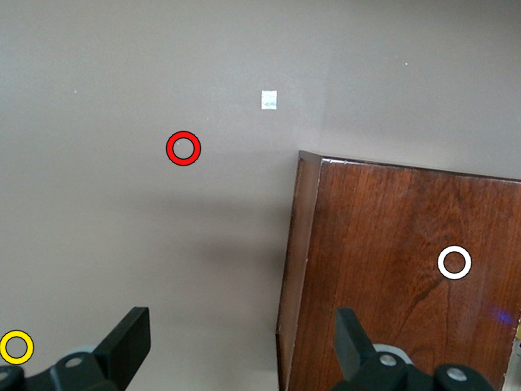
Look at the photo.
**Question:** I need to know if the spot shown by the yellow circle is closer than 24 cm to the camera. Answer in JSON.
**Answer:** {"result": false}

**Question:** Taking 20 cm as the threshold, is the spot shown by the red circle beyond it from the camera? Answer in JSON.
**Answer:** {"result": true}

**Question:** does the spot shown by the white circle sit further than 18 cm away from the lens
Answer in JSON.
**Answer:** {"result": true}

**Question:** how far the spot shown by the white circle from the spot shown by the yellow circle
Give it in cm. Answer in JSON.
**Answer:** {"result_cm": 74.2}

